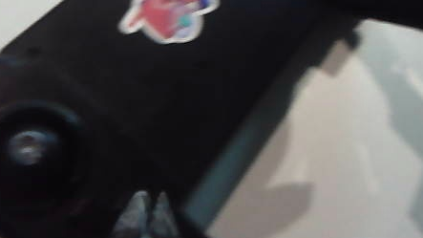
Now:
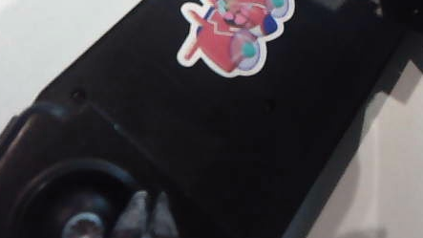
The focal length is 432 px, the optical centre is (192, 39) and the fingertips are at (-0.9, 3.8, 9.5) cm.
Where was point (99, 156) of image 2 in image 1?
[50, 99]
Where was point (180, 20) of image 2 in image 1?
out of view
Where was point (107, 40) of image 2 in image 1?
[59, 10]
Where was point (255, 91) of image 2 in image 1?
[189, 55]
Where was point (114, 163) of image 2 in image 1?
[62, 105]
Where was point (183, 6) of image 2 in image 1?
out of view
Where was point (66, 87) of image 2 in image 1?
[23, 46]
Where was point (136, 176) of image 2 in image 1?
[81, 116]
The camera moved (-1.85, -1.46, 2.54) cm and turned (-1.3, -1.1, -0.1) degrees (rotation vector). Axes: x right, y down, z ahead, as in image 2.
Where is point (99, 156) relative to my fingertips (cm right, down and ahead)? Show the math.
Same point in image 1: (50, 99)
Lens distortion: small
Corrected for the turn = (50, 99) rotated by (1.3, 1.1, 0.1) degrees = (59, 88)
Shift in y = 88 - 156 = -68 px
Pixels from centre = 88 - 39 = 49 px
Depth = (focal length * move down - pixels from centre * move ahead) / shift = (432 * (-1.46) - 49 * 2.54) / (-68) = (-630.72 - 124.46) / (-68) = -755.18 / (-68) = 11.1 cm
Right of the camera = (x - centre x) * depth / focal length = (99 - 192) * 11.1 / 432 = -2.4 cm
Down from the camera = (y - centre y) * depth / focal length = (156 - 39) * 11.1 / 432 = 3.0 cm
Offset = (right, down, depth) - fingertips = (-2.4, 3.0, 11.1) - (-0.9, 3.8, 9.5) = (-1.5, -0.8, 1.6) cm
Between the fingers? no
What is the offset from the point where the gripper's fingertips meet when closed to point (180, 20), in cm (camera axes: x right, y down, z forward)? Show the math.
Same point in image 1: out of view, so can't triangulate
Depth by eye ≈ 14.3 cm
Right of the camera = (x - centre x) * depth / focal length = (180 - 192) * 14.3 / 432 = -0.4 cm
Down from the camera = (y - centre y) * depth / focal length = (20 - 39) * 14.3 / 432 = -0.6 cm
Offset = (right, down, depth) - fingertips = (-0.4, -0.6, 14.3) - (-0.9, 3.8, 9.5) = (0.5, -4.4, 4.8) cm
Between the fingers? no
